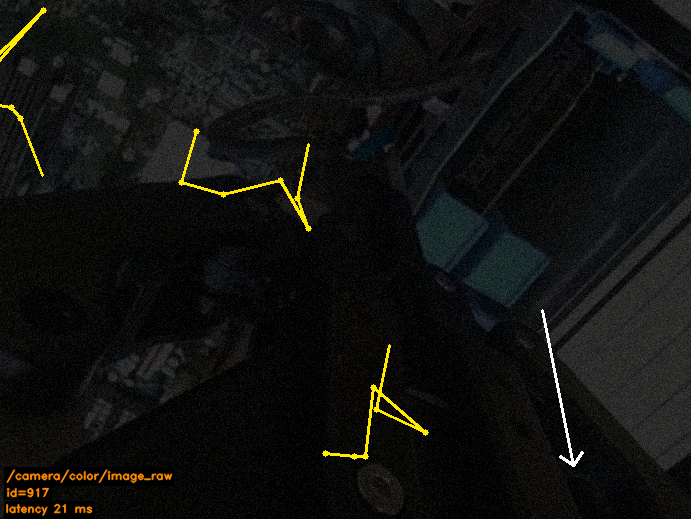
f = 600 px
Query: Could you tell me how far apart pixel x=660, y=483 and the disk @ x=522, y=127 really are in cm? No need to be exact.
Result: The disk @ x=522, y=127 lies at a distance from pixel x=660, y=483 of about 13 centimeters.
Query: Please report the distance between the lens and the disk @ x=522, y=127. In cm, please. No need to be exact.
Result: The disk @ x=522, y=127 is at a depth of 20 centimeters.
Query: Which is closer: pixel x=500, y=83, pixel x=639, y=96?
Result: Weighing pixel x=500, y=83 against pixel x=639, y=96 for camera distance, the nearer is pixel x=500, y=83.
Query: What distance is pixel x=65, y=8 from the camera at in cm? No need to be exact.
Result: From the viewpoint of this photo, pixel x=65, y=8 is 31 centimeters away.
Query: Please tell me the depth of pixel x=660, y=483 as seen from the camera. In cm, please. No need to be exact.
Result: Pixel x=660, y=483 appears at a camera distance of 10 centimeters.
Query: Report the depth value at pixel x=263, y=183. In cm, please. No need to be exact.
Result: The depth of pixel x=263, y=183 is 35 centimeters.
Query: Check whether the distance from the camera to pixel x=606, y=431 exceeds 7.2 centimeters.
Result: yes
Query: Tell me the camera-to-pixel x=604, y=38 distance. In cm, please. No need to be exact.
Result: Looking through the camera, pixel x=604, y=38 is about 18 centimeters away.
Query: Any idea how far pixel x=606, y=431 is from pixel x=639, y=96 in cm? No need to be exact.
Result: Measured in 3D, the distance from pixel x=606, y=431 to pixel x=639, y=96 is 19 centimeters.
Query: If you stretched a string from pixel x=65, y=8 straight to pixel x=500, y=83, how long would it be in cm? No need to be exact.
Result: The distance separating pixel x=65, y=8 and pixel x=500, y=83 is roughly 24 centimeters.
